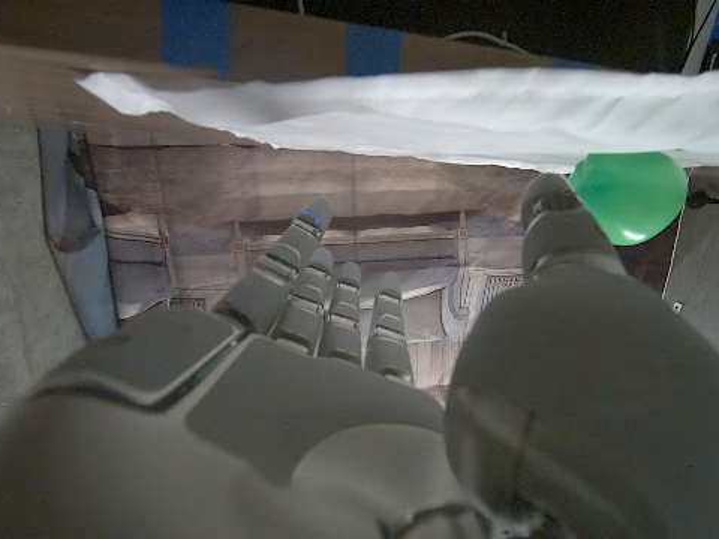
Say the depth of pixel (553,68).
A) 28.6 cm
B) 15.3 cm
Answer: B)
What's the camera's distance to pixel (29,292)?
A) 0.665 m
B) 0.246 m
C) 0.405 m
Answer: A)
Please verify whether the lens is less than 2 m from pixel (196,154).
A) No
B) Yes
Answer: B)
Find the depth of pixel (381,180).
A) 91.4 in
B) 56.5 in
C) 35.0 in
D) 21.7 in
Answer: C)
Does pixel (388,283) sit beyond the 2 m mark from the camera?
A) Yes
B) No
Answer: B)
